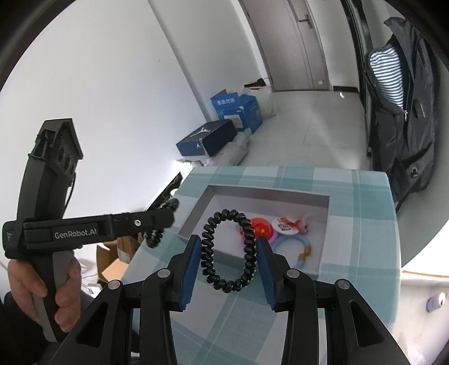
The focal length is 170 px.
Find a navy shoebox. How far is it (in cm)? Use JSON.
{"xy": [211, 137], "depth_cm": 99.7}
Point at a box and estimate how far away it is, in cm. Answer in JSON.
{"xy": [240, 109], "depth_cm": 120.6}
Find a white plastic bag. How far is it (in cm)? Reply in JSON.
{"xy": [264, 94], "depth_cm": 129.9}
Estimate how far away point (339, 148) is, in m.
0.907
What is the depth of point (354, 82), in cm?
135.6
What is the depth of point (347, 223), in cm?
20.2
